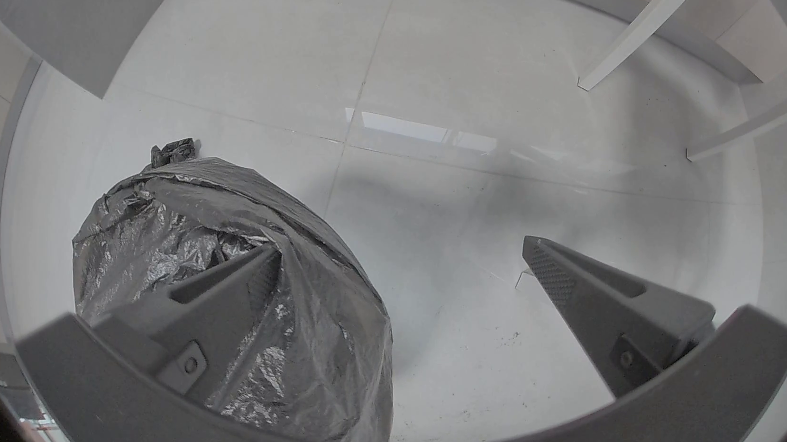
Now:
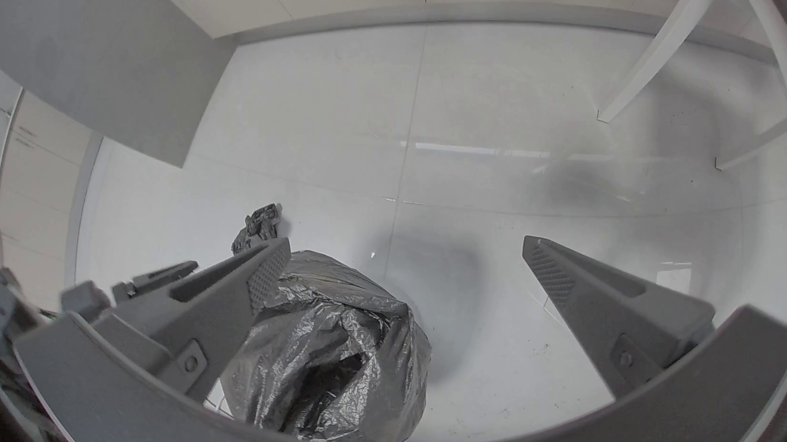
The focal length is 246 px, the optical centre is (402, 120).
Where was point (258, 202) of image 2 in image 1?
[173, 135]
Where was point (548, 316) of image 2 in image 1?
[518, 299]
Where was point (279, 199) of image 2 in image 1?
[200, 134]
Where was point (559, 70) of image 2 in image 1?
[541, 33]
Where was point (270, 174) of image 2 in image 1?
[195, 105]
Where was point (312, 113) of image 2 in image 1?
[256, 38]
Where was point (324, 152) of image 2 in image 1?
[262, 82]
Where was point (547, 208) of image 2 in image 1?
[522, 170]
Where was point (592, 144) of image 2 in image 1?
[571, 110]
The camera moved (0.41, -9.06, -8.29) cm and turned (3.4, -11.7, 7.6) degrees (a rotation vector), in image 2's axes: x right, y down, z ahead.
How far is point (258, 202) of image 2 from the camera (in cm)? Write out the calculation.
Match in image 1: (173, 135)
Lens distortion: too large to triangulate
Depth ~ 53.5 cm
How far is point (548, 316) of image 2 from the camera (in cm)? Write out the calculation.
Match in image 1: (518, 299)
Lens distortion: too large to triangulate
Depth ~ 30.9 cm
